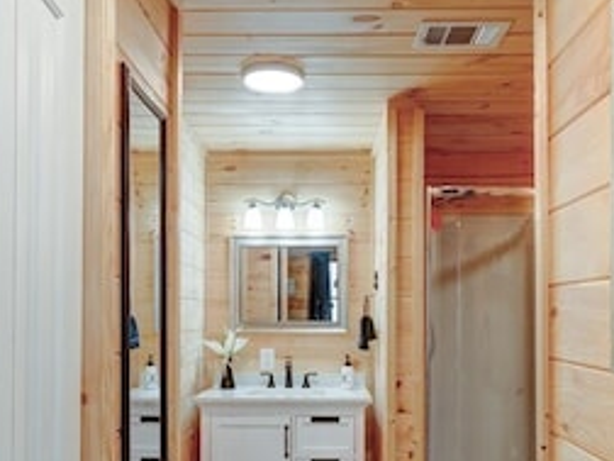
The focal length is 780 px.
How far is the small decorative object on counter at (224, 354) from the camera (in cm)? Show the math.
Edge pixels: (227, 329), (227, 390)
True size ~ 35.1 cm
Size in pixels = 390 - 329 = 61 px
Distance = focal length * true size / size in pixels = 780 * 35.1 / 61 = 448.8 cm
